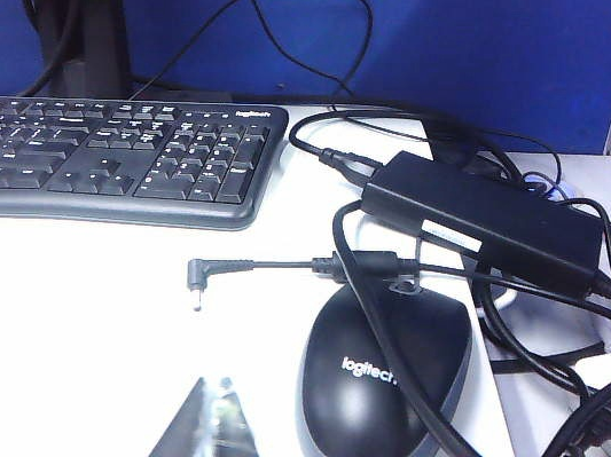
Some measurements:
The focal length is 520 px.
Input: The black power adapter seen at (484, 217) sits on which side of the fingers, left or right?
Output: right
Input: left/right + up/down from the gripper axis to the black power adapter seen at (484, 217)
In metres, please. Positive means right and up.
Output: [0.136, -0.097]
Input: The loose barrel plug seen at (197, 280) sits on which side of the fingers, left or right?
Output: left
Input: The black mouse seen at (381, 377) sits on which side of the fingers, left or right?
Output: right
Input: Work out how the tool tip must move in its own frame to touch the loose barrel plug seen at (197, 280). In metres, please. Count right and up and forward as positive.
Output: [-0.029, -0.113, 0.151]
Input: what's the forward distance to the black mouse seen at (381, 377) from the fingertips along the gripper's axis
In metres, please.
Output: 0.065
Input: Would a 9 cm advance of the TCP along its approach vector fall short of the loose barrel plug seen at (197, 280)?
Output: Yep.
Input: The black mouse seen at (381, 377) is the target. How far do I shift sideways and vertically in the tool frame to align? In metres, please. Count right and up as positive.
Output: [0.052, -0.081]
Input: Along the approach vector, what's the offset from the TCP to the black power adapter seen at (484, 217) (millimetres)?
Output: 190
